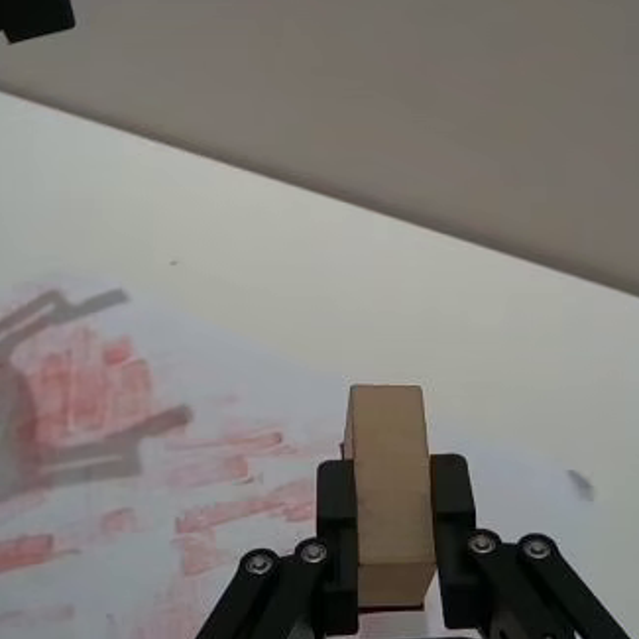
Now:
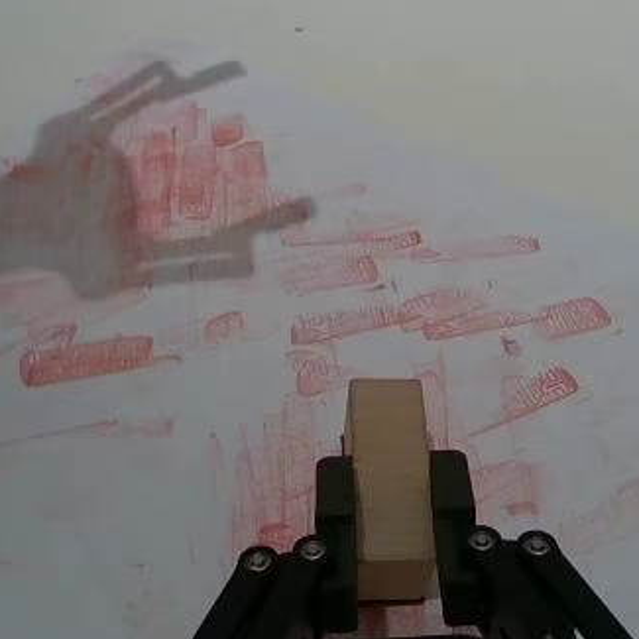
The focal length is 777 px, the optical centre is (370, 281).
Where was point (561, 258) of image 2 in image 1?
hidden
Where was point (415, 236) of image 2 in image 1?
[278, 437]
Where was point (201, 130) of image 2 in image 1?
[93, 351]
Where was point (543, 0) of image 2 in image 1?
[373, 241]
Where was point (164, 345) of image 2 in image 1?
[63, 540]
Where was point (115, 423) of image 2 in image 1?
[20, 613]
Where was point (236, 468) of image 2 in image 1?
out of view
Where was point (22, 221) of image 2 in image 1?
out of view
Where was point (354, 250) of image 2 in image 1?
[227, 450]
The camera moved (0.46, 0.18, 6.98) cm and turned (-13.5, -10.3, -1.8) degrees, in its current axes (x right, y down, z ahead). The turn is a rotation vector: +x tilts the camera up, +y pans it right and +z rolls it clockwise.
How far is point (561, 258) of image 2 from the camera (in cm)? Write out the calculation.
Same point in image 1: hidden, so can't triangulate
Depth by eye: about 25.5 cm
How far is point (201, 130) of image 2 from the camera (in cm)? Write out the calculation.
Same point in image 1: (93, 351)
Lens distortion: small
Without the rotation = (93, 351) rotated by (13.5, 10.3, 1.8) degrees = (242, 161)
Disparity in x = 242 - 201 = 41 px
Pixels from centre = 242 - 370 = -128 px
Depth = (focal length * move right - pixels from centre * move ahead) / disparity = (777 * 0.46 - (-128) * 6.98) / 41 = (357.42 - (-893.44)) / 41 = 1250.86 / 41 = 30.5 cm
